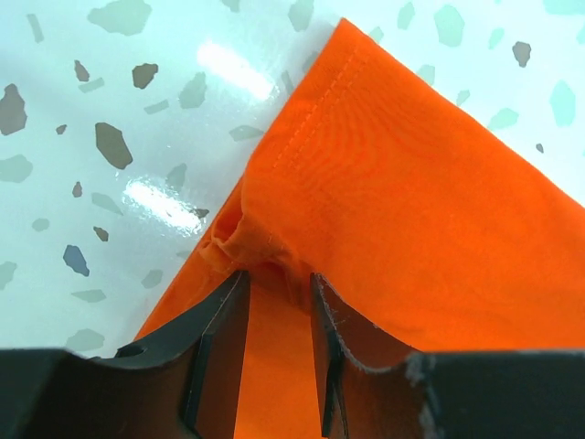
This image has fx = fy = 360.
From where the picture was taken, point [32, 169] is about 153 mm away.
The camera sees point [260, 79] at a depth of 153 mm.
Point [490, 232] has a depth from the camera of 171 mm.
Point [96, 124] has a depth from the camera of 152 mm.
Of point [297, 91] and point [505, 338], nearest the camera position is point [297, 91].
